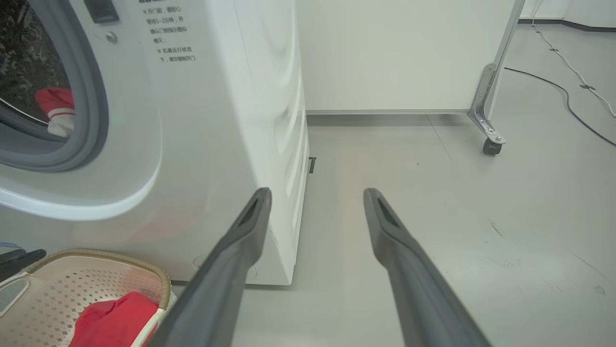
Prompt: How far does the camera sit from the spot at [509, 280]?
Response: Approx. 0.452m.

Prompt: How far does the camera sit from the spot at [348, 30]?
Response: Approx. 0.682m.

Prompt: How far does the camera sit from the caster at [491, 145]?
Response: Approx. 0.721m.

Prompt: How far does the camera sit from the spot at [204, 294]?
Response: Approx. 0.063m.

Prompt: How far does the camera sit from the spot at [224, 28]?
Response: Approx. 0.185m.

